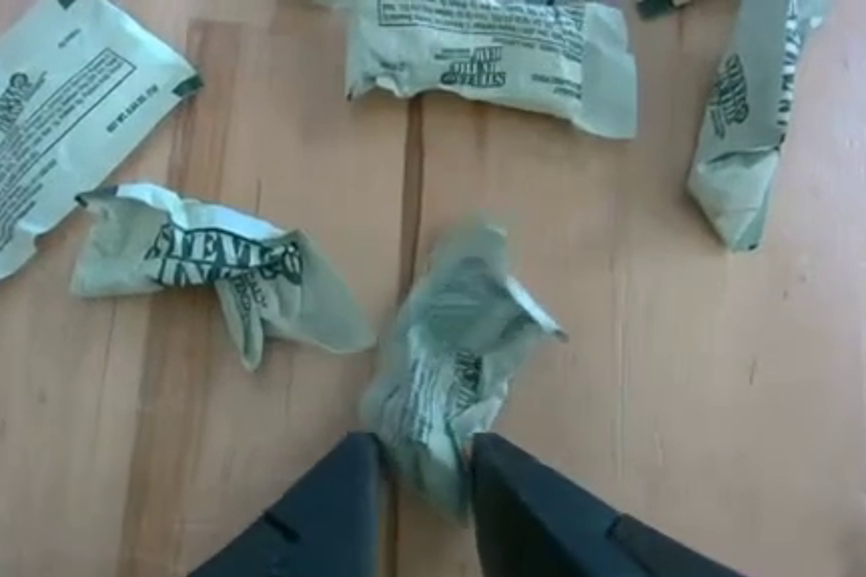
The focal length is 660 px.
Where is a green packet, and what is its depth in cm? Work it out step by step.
Pixel: (514, 53)
Endpoints: (348, 63), (634, 70)
Apparent size = √((634 - 348)² + (70 - 63)²) = 286 px
Real size ≈ 5.5 cm
Distance from the camera = focal length · real size / apparent size = 660 · 5.5 / 286 = 12.7 cm
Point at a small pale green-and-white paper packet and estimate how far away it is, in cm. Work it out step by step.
Pixel: (171, 241)
Endpoints: (88, 238), (373, 333)
Apparent size = √((373 - 88)² + (333 - 238)²) = 300 px
Real size ≈ 5.0 cm
Distance from the camera = focal length · real size / apparent size = 660 · 5.0 / 300 = 11.0 cm
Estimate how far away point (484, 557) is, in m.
0.100
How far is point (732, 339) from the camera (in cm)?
12.0
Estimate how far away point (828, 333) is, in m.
0.122
